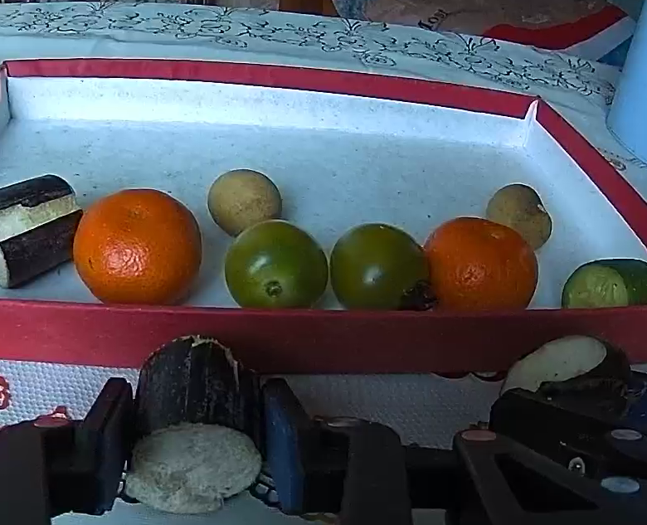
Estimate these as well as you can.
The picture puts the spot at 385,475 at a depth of 3.4 inches.
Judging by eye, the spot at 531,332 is 7.7 inches from the camera.
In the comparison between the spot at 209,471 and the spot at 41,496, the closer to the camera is the spot at 41,496.
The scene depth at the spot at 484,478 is 3.4 inches.
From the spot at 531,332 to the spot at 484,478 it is 4.6 inches.
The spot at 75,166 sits 10.9 inches from the camera.
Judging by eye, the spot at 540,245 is 10.5 inches from the camera.
